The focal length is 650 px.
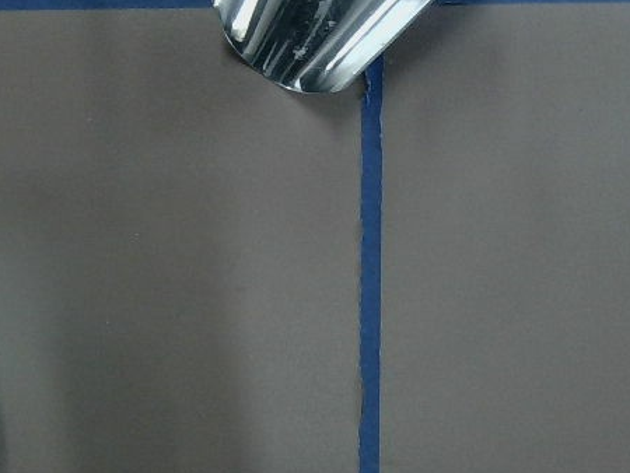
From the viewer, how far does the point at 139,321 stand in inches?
12.41

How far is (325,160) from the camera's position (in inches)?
11.92

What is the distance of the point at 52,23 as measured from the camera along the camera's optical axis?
0.292m

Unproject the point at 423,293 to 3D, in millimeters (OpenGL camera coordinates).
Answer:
(51, -27, -313)

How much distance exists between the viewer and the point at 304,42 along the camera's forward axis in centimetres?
27.8

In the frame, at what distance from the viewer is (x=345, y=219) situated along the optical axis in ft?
1.008

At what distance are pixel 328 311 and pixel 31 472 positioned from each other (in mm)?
171

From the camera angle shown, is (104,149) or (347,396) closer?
(104,149)

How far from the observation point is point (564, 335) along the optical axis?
316 millimetres

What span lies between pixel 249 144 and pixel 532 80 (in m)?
0.133

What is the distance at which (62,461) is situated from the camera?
326 millimetres

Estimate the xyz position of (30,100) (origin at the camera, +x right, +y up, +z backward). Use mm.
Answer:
(-135, 64, -297)

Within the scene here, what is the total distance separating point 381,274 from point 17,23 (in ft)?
0.683

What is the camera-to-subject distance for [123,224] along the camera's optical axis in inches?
12.10

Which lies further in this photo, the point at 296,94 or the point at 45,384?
the point at 45,384

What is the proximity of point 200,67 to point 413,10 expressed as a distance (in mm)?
100

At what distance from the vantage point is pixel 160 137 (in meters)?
0.301

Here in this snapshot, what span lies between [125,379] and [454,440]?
6.44 inches

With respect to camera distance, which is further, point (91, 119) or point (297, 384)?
point (297, 384)

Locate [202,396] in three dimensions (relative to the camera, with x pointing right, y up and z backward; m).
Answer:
(-0.056, -0.079, -0.321)

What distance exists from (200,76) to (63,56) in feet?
0.214
